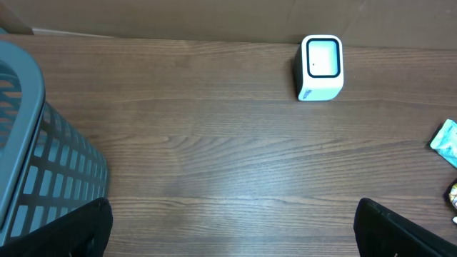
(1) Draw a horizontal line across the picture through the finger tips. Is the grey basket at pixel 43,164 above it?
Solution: Yes.
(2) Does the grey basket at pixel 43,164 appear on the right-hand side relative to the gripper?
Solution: no
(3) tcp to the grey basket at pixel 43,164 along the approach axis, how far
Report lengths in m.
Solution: Looks like 0.126 m.
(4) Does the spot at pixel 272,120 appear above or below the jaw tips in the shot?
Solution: The spot at pixel 272,120 appears above the jaw tips in the shot.
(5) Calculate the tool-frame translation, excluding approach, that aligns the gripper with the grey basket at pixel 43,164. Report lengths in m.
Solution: The gripper should go 0.193 m left and 0.065 m down.
